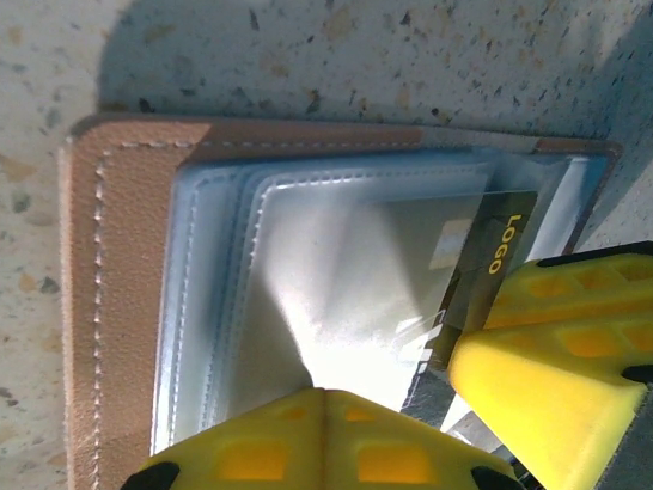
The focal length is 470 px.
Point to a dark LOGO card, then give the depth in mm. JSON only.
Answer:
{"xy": [496, 245], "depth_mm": 106}

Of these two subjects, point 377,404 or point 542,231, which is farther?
point 542,231

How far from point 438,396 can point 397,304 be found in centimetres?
4.9

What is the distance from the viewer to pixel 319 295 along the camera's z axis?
0.08 metres

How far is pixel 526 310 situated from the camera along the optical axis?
0.12 m

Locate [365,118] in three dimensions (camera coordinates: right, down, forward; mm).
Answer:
(7, -21, 79)

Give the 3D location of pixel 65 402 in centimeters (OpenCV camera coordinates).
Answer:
(-4.0, 2.4, 6.9)

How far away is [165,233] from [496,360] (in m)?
0.08

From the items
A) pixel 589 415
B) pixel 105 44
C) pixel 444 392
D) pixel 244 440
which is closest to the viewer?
pixel 105 44

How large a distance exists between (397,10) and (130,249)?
0.05 metres

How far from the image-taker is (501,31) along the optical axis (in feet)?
0.29

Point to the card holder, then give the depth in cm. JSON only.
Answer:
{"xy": [114, 317], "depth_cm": 6.4}

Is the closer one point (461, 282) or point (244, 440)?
point (244, 440)

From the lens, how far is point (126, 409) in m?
0.07

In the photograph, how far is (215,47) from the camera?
0.06 m

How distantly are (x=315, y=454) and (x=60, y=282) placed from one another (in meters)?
0.04

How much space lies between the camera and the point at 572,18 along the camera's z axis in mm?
102

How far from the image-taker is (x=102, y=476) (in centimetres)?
7.8

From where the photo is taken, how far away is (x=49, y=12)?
0.147 feet
